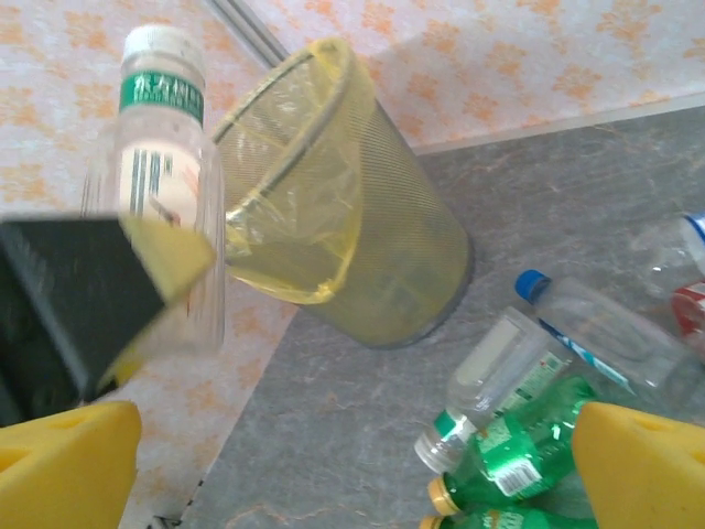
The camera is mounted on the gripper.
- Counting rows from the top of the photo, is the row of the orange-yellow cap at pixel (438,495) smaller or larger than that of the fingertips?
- Larger
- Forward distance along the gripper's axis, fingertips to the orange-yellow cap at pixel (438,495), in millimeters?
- 166 mm
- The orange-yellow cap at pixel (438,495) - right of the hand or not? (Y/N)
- Y
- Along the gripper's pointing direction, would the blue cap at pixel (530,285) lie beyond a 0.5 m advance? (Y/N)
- N
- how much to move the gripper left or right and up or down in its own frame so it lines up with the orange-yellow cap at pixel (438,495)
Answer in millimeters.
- Right 68 mm; down 259 mm
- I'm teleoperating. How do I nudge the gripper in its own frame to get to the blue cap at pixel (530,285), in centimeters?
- Right 16.8 cm; down 13.2 cm; forward 29.7 cm
